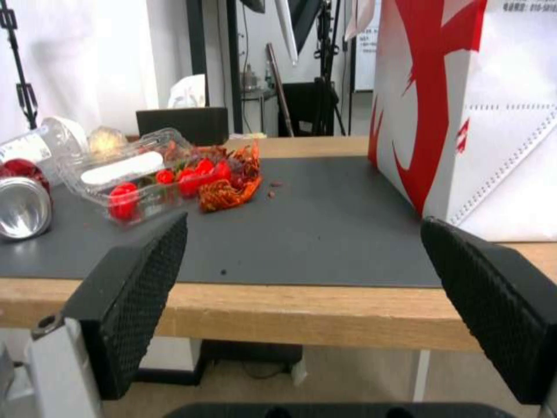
When the spot at pixel x=304, y=259 and the spot at pixel x=296, y=27 are compared by camera distance, the farther is the spot at pixel x=296, y=27.
The distance from the camera to the spot at pixel x=492, y=328 is 81 millimeters.
The scene depth at the spot at pixel x=386, y=235 is 289 millimeters.
The camera is separated from the spot at pixel x=270, y=165 by 556 millimeters.
The z-distance from the camera to the spot at pixel x=282, y=132 is 2808 millimeters.
The camera is separated from the spot at pixel x=246, y=218 by 347 millimeters.
The distance from the spot at pixel x=246, y=218 to the spot at pixel x=282, y=132 is 2529 millimeters.
